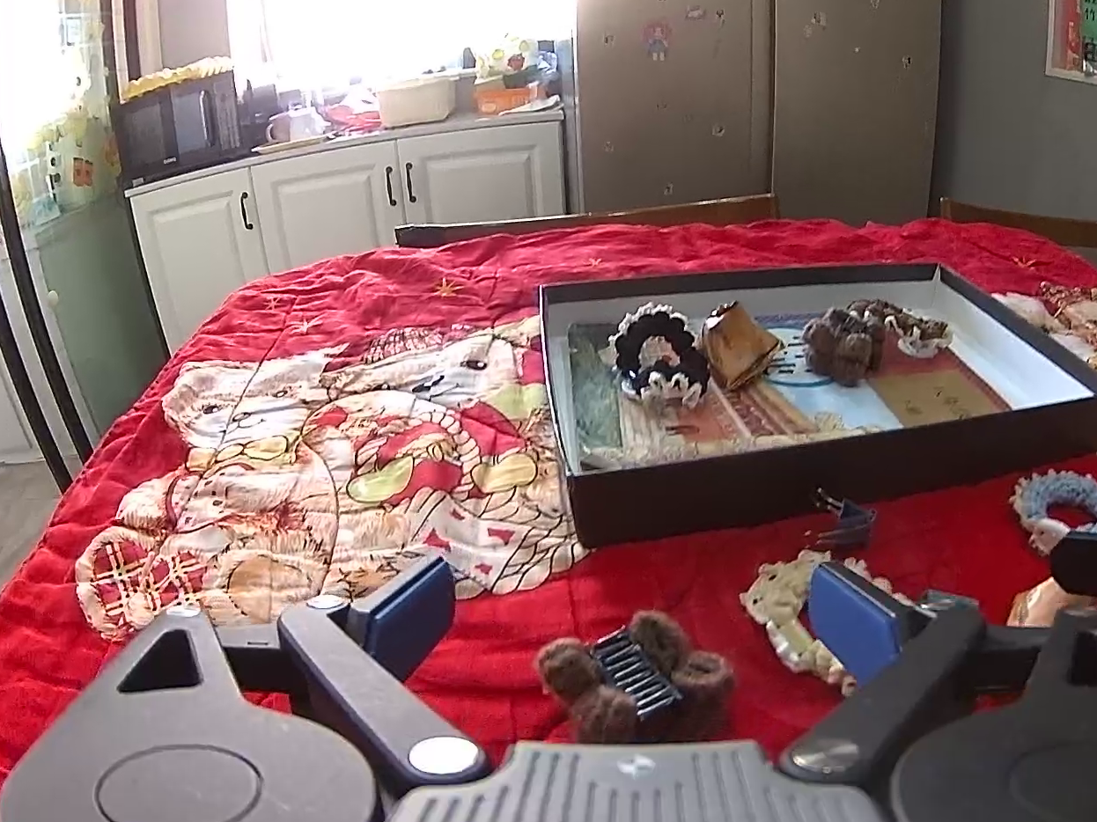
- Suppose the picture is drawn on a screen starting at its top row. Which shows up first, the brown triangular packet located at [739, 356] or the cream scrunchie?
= the brown triangular packet
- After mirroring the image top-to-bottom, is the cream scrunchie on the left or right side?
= right
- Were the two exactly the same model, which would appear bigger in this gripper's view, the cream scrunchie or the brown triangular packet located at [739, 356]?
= the cream scrunchie
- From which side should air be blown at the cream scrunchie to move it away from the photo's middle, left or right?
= left
